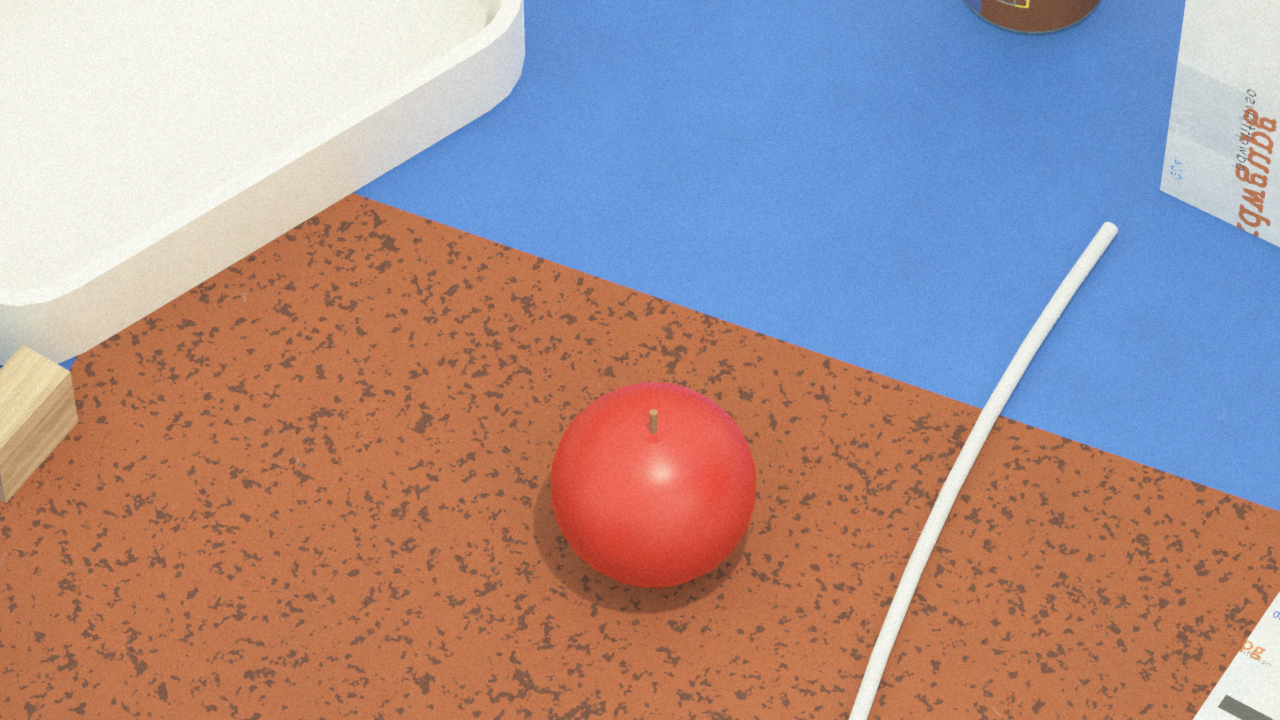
Compute the norm of the vector from the spot at column 351, row 208 to the spot at column 411, row 135. I need it in feet. Just the number. Answer: 0.1
Along the viewing direction, how far away is the spot at column 1155, row 512, in feet? Just the number. Answer: 5.4
What is the distance between the camera and the spot at column 411, row 135, in feet? Just the number. Answer: 5.6
